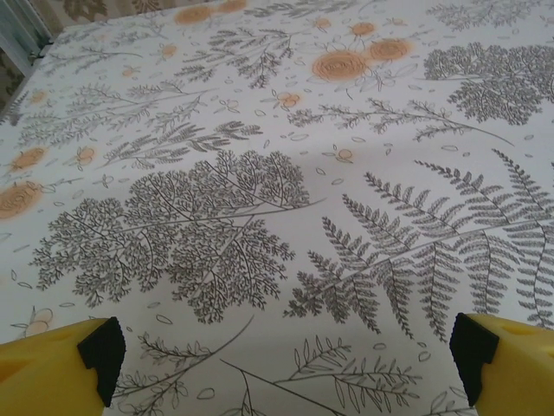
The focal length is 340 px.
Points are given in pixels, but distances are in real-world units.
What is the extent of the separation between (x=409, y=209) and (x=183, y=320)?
0.401ft

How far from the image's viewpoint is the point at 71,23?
1.321 feet

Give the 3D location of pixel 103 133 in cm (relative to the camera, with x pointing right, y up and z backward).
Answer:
(-12.9, 5.4, -24.4)

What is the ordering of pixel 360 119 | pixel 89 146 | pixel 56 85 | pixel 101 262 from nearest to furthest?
pixel 101 262, pixel 360 119, pixel 89 146, pixel 56 85

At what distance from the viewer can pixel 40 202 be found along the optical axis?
211 millimetres

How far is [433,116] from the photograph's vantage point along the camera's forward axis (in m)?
0.208

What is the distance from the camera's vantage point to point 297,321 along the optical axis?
14.6 centimetres

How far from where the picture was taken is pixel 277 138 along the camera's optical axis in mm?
216

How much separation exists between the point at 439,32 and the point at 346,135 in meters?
0.136

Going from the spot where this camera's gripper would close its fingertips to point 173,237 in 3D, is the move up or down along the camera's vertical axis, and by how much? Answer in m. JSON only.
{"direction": "up", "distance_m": 0.019}

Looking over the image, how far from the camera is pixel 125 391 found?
138 millimetres

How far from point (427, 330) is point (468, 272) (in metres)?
0.034

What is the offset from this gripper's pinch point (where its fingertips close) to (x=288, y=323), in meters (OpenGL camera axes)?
(0.002, -0.015, -0.052)

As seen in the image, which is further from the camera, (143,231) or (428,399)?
(143,231)

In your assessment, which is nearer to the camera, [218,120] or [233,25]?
[218,120]

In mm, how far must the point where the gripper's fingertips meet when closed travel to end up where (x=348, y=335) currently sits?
56

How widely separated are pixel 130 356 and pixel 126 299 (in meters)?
0.028

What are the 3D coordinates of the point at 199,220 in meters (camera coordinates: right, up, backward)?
(-0.044, -0.007, -0.185)

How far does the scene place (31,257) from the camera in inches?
7.31

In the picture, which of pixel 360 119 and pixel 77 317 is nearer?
pixel 77 317

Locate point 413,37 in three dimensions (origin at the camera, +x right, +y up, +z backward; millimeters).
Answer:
(105, 134, -263)

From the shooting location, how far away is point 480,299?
14.1 centimetres

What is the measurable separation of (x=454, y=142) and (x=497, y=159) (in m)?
0.024

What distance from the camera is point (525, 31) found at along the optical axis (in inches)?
9.76

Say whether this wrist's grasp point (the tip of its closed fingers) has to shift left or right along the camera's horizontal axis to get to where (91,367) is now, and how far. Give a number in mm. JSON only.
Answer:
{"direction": "left", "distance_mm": 48}

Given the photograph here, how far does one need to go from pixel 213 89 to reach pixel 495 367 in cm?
24.3

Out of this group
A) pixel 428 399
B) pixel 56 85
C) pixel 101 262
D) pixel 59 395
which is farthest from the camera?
pixel 56 85
